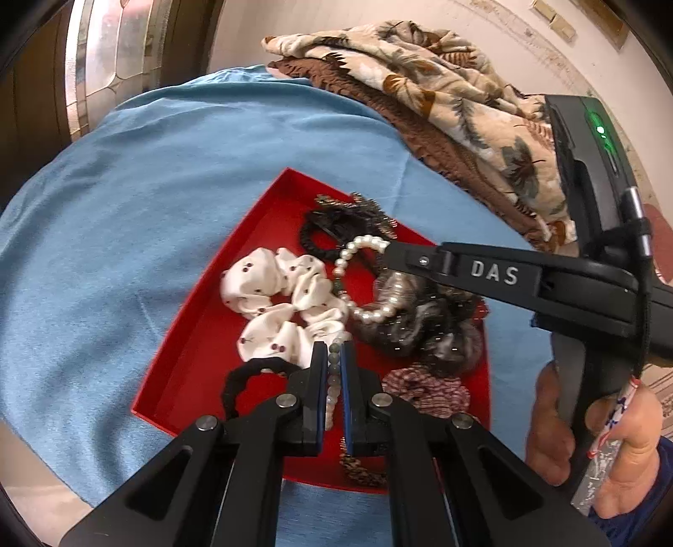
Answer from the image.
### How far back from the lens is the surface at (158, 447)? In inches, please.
Estimated at 4.0 in.

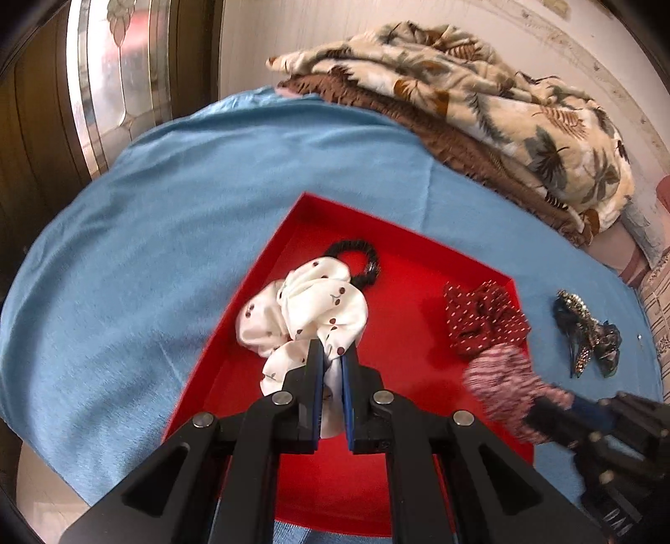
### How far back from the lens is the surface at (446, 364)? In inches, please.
Estimated at 7.3 in.

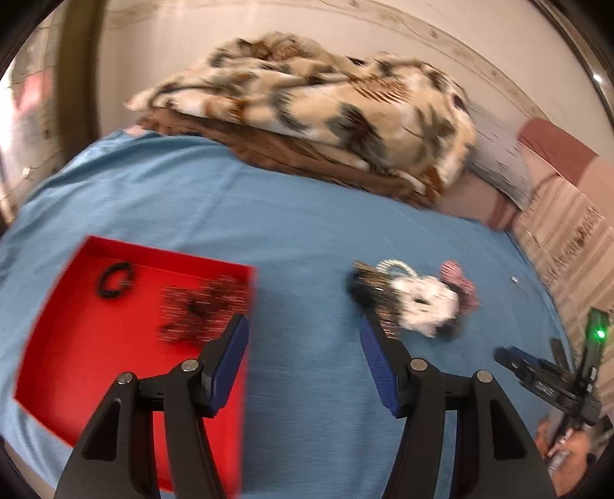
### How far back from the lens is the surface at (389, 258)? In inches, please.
Estimated at 14.8 in.

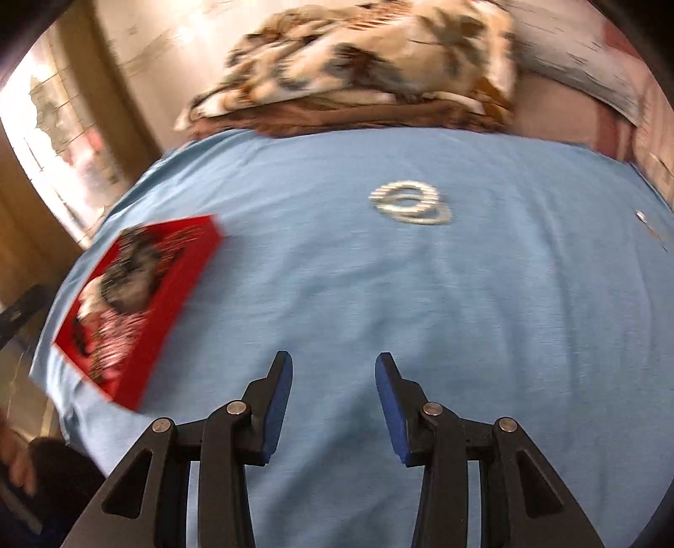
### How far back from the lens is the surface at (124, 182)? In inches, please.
Estimated at 31.0 in.

